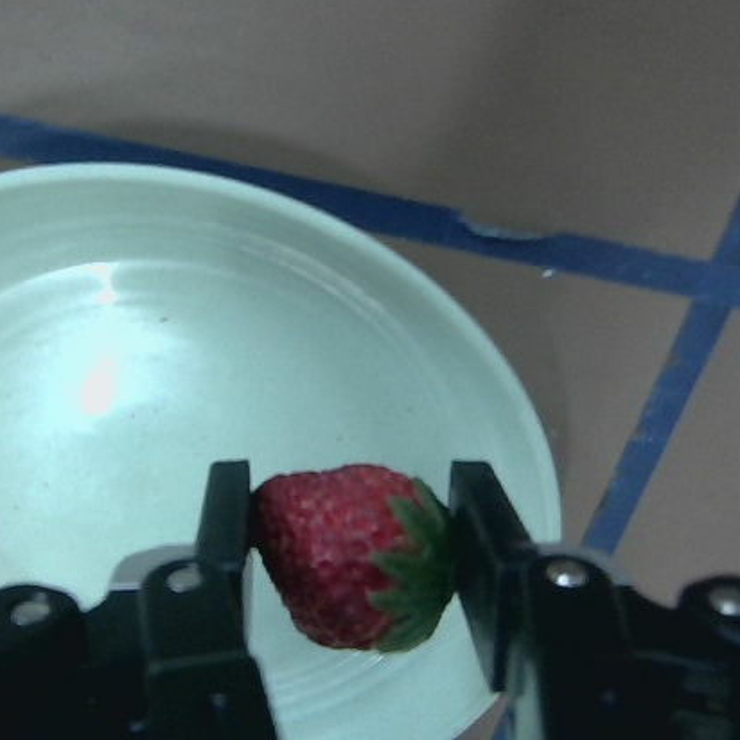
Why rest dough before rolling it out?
Resting lets the gluten relax, so the dough rolls out more easily without springing back.
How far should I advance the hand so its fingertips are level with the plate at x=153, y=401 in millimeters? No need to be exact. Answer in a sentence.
To be level with the plate at x=153, y=401, the gripper must still advance 50 millimeters.
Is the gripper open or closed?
The gripper is partly open, with its jaws closed around a strawberry.
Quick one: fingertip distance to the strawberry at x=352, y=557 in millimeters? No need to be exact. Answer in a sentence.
Distance from the claw tips to the strawberry at x=352, y=557 is estimated at 27 millimeters.
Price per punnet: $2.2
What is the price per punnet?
$2.2
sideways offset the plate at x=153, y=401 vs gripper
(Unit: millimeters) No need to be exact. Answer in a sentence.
Relative to the jaws, the side-to-side position of the plate at x=153, y=401 is 47 millimeters to the left.
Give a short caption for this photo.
Robot gripper with a strawberry over a dish
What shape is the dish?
Round
